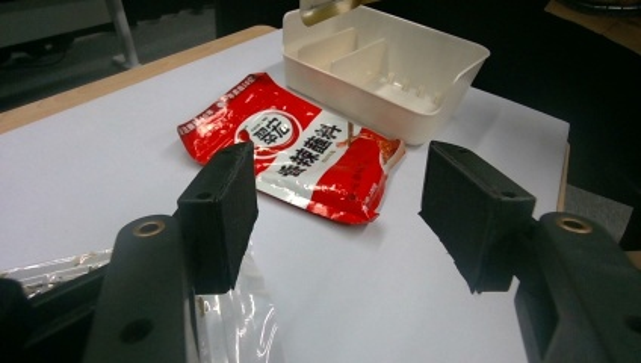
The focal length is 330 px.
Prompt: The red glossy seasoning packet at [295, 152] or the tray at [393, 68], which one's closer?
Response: red glossy seasoning packet

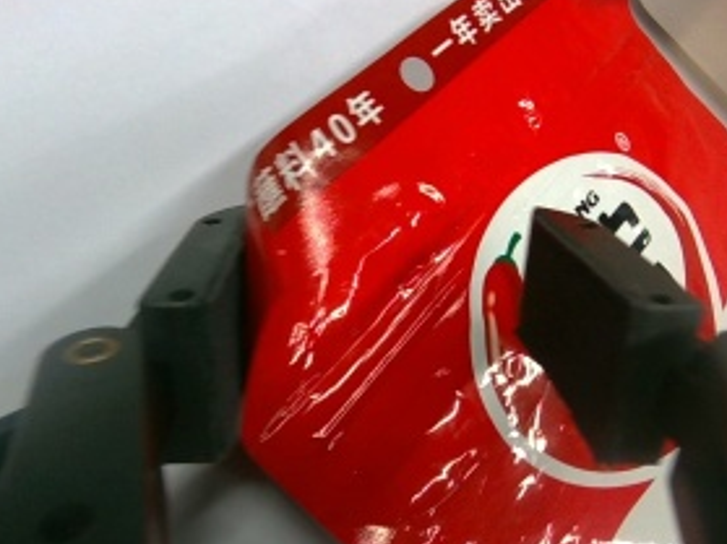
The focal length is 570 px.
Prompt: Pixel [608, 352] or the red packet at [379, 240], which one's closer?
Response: pixel [608, 352]

